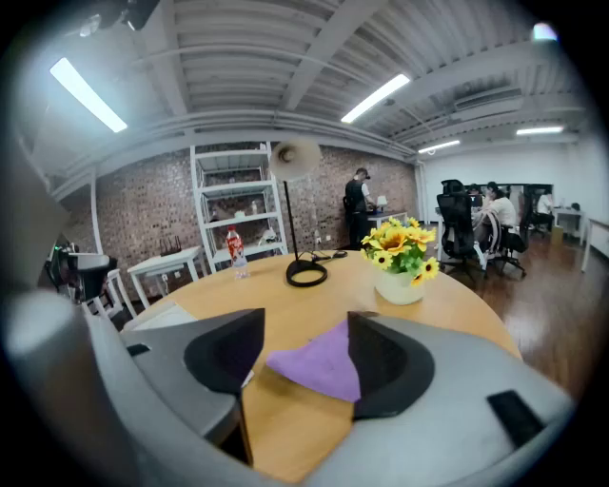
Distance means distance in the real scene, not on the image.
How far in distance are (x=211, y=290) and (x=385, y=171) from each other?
15.488 feet

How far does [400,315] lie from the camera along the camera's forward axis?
241 millimetres

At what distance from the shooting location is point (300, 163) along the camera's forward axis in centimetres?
37.8

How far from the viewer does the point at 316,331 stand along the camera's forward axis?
251 millimetres

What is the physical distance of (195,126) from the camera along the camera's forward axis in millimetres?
1489

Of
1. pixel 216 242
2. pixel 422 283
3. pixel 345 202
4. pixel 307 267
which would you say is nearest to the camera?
pixel 422 283

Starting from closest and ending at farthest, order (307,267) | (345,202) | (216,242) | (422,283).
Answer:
(422,283)
(307,267)
(216,242)
(345,202)

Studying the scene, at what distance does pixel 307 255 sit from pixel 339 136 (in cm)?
328.4

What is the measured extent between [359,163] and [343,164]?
523 mm

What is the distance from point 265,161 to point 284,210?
2.980 ft

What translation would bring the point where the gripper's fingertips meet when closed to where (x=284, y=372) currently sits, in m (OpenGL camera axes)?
(-0.024, -0.150, -0.064)

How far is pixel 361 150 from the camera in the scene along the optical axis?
10.316 ft

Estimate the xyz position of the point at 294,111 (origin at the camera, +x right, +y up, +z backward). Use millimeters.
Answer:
(-185, 2184, -1980)

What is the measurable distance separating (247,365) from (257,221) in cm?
247.4

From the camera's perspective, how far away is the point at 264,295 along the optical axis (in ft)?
1.362

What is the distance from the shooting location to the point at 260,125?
2.101m

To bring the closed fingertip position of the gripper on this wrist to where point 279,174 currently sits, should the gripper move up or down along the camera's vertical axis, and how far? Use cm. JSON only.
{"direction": "up", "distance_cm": 23.9}

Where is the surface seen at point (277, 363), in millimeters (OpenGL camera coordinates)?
(-45, -202, -187)

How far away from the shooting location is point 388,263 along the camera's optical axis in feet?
0.793

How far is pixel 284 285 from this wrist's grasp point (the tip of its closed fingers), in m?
0.371

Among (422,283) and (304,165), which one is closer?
(422,283)

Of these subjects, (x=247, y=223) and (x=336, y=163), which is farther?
(x=336, y=163)

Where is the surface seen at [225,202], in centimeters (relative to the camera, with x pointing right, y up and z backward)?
(-130.0, 60.1, -211.6)

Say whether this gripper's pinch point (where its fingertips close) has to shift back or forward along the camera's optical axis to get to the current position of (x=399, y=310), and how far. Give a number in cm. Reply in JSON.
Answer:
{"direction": "forward", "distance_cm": 14.8}

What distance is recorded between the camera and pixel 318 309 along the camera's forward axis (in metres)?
0.317

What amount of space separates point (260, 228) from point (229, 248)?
6.369 feet
